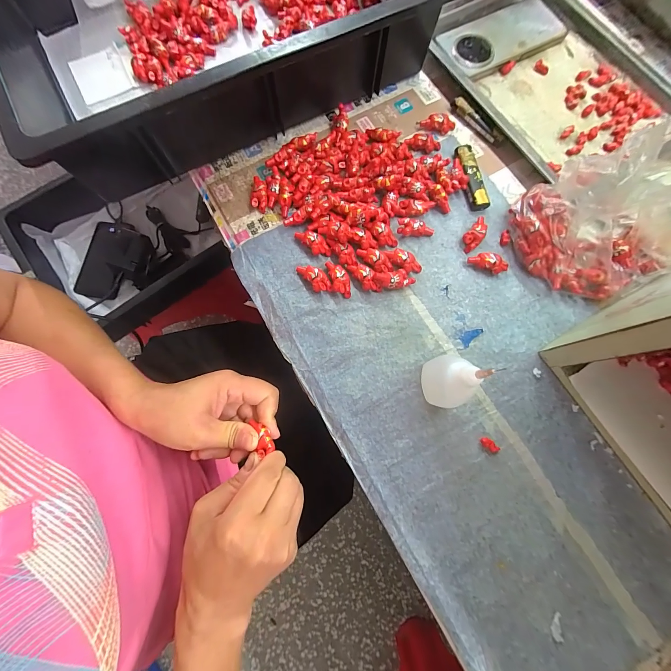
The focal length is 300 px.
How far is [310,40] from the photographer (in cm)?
26.6

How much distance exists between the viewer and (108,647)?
0.17 m

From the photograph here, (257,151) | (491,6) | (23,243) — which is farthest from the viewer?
(23,243)

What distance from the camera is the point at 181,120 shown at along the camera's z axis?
0.27 meters

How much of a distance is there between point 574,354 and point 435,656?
0.93 meters

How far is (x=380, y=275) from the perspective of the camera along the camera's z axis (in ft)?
0.98

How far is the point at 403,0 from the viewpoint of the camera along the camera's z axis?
277mm

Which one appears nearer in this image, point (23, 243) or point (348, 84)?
point (348, 84)

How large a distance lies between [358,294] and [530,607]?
31.4 cm

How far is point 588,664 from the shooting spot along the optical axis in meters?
0.24

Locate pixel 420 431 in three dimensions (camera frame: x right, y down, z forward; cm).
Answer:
(8.1, 9.1, 28.2)

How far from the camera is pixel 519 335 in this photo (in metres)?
0.30

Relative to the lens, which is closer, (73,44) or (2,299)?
(2,299)

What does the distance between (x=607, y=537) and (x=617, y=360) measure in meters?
0.16

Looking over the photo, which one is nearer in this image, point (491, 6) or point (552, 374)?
point (552, 374)

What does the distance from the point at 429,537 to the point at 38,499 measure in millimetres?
283

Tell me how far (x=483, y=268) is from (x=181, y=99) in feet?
1.06

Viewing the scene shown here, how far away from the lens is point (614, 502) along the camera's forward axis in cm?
26.9

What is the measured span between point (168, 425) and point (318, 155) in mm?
318

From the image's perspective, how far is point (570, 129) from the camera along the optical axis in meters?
0.35

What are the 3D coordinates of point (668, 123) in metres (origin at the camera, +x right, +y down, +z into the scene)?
(0.389, -0.247, 0.345)

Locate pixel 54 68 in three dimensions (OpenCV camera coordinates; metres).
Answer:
(-0.355, -0.338, 0.374)

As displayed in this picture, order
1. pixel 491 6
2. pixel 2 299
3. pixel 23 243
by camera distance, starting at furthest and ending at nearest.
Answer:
pixel 23 243 > pixel 491 6 > pixel 2 299
